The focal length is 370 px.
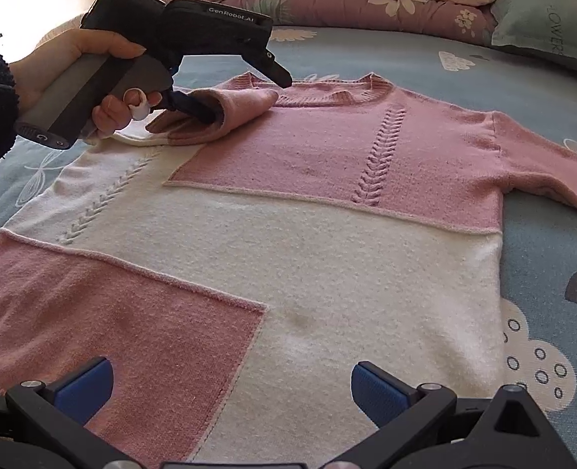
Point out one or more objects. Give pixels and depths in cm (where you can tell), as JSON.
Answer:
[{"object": "grey-green pillow", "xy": [567, 33]}, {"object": "wide bed", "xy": [571, 243]}, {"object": "sweater", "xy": [296, 232], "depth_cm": 26.0}]

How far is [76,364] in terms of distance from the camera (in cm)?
18.8

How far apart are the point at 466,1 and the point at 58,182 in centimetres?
95.9

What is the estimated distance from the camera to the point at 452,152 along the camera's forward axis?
0.326m

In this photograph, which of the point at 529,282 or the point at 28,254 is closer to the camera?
the point at 529,282

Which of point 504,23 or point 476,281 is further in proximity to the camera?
point 504,23

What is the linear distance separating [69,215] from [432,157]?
0.339 meters

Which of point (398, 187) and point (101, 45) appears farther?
point (398, 187)

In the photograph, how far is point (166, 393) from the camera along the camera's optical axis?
0.581 feet

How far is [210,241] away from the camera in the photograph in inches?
10.24

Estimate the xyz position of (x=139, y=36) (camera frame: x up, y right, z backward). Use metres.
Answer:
(0.156, -0.107, -0.242)

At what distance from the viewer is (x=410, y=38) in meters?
0.736

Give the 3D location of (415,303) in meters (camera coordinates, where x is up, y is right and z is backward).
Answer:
(-0.038, 0.076, -0.209)

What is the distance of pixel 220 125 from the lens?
375 mm

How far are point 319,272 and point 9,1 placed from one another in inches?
88.65

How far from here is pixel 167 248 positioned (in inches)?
10.11

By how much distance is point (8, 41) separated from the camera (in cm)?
137.9

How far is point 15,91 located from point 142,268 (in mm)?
159
